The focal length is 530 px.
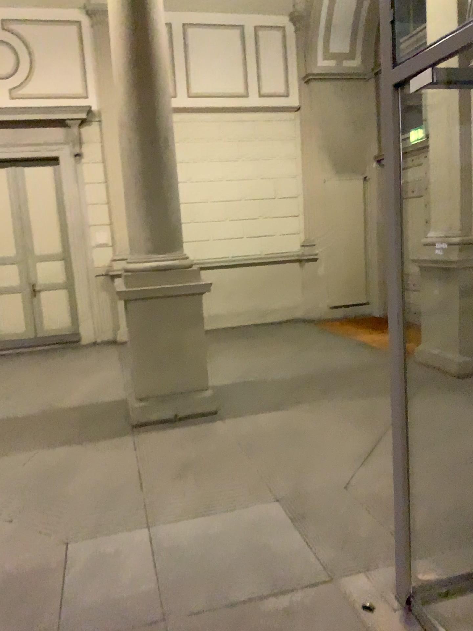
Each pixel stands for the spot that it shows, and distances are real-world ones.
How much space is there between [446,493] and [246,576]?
1490 millimetres

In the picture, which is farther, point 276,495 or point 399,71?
point 276,495

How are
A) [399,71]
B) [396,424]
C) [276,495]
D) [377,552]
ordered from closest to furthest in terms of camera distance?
[399,71], [396,424], [377,552], [276,495]

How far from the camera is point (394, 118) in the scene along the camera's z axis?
2146 millimetres

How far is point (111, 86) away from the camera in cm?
493

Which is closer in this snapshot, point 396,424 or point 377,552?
point 396,424

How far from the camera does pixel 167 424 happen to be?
496 cm

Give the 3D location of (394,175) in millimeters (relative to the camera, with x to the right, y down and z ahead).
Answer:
(654, -550, 2164)

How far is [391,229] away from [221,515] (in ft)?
6.95

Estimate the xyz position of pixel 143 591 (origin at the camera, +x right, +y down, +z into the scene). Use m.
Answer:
(-0.47, 1.42, 2.64)

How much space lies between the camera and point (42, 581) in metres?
2.78

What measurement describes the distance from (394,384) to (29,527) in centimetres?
250

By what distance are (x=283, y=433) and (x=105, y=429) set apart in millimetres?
1683

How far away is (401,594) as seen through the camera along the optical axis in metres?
2.38

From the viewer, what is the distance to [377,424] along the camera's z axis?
15.2 ft

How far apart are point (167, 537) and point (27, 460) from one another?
1813mm

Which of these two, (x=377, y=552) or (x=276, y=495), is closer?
(x=377, y=552)

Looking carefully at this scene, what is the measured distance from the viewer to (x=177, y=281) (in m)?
4.99

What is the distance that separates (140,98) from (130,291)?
1.79 m

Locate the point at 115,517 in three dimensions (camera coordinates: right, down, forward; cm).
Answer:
(-77, 134, 337)

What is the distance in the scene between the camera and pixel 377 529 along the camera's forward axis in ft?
10.0

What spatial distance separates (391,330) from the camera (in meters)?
2.20

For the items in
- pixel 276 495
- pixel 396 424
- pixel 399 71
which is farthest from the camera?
pixel 276 495
